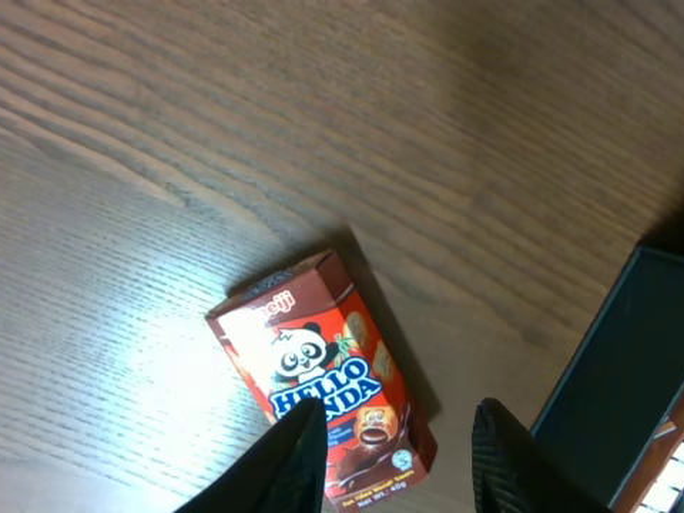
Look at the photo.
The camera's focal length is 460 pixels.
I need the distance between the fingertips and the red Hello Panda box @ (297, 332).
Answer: 0.152 metres
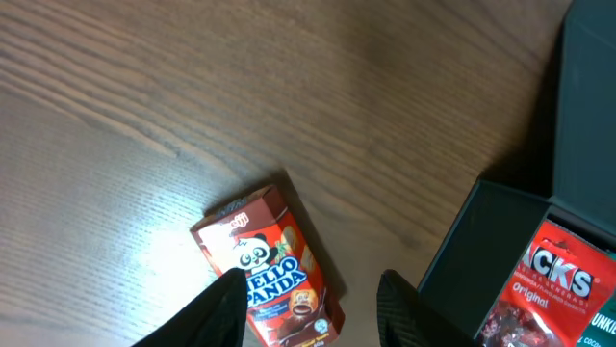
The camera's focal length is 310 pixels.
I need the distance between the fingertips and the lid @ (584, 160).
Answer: 0.261 metres
